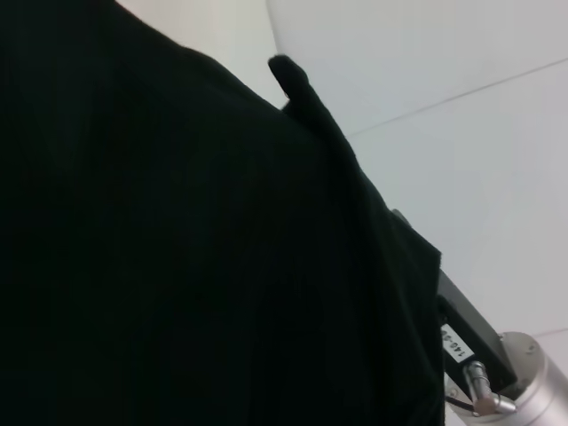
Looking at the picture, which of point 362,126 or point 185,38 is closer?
point 185,38

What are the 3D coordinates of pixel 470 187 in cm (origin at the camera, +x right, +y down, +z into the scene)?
(27.6, -4.1, 77.8)

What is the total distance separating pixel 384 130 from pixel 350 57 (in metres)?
0.14

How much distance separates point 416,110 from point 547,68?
0.19 meters

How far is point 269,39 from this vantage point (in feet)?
2.80

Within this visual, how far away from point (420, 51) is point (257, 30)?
10.26 inches

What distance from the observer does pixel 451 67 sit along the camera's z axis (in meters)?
0.83

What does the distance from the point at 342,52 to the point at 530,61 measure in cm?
28.3

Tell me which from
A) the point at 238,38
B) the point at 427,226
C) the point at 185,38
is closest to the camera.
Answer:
the point at 185,38

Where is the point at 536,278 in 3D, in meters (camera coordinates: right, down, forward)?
(0.342, 0.082, 0.723)

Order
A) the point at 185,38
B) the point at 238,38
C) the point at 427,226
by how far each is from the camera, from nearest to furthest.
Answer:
the point at 185,38
the point at 238,38
the point at 427,226

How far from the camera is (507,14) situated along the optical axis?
0.82m

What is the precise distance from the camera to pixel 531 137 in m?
0.77

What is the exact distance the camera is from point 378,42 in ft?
2.88

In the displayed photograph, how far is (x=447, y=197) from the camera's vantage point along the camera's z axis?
30.90 inches

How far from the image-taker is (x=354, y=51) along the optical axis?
0.89m

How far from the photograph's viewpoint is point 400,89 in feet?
2.78

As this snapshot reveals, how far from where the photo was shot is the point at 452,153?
2.620 ft

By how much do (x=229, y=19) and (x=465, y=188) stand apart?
0.41 m

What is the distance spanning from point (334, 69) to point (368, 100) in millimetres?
84

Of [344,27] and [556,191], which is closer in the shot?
[556,191]

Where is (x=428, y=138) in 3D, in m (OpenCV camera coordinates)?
(0.226, -0.118, 0.815)
